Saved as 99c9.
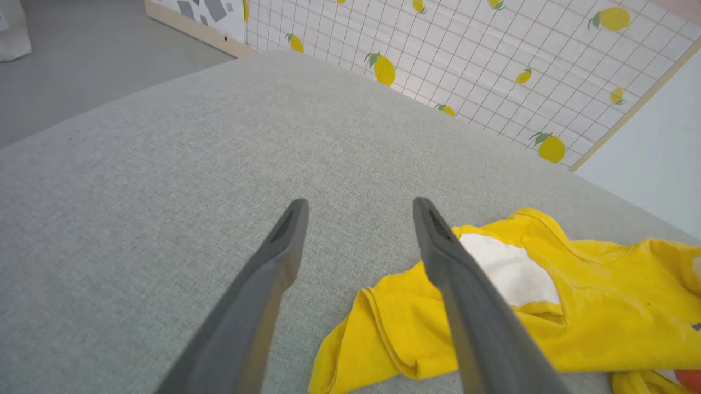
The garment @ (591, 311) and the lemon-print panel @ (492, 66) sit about 79 cm from each other.
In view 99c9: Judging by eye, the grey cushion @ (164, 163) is 21 cm from the camera.
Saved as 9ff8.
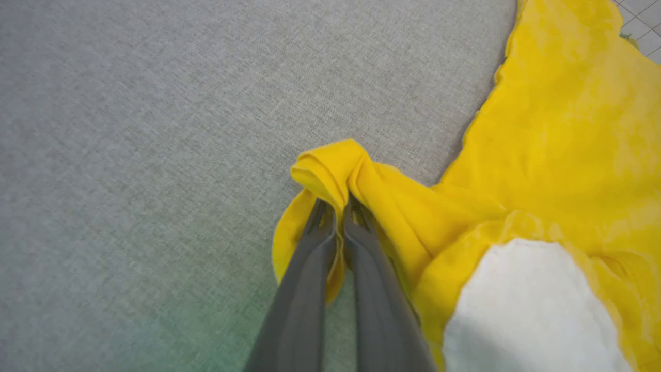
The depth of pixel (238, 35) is 13 cm.
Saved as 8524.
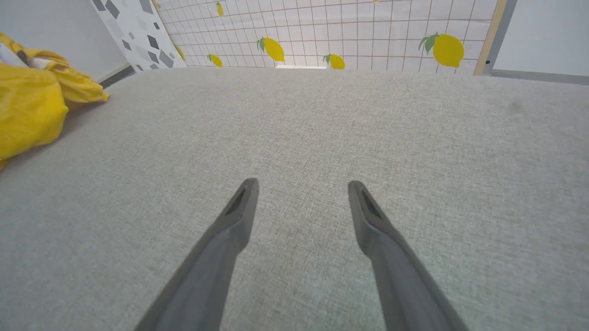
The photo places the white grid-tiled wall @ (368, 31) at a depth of 70 cm.
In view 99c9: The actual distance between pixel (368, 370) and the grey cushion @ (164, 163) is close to 21 cm.
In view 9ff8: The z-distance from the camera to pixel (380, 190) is 10 cm.
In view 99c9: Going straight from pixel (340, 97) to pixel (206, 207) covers 22 cm.
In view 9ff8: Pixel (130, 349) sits 8 cm from the camera.
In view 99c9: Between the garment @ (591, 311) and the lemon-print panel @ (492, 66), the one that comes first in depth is the garment.
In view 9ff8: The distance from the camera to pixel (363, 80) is 13 cm.
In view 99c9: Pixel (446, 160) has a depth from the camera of 29 cm.
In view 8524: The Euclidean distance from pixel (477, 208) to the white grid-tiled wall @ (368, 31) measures 72 cm.
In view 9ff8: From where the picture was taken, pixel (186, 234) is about 10 cm away.
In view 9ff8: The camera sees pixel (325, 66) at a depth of 13 cm.
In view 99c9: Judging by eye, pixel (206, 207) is 19 cm from the camera.
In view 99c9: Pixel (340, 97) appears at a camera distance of 35 cm.
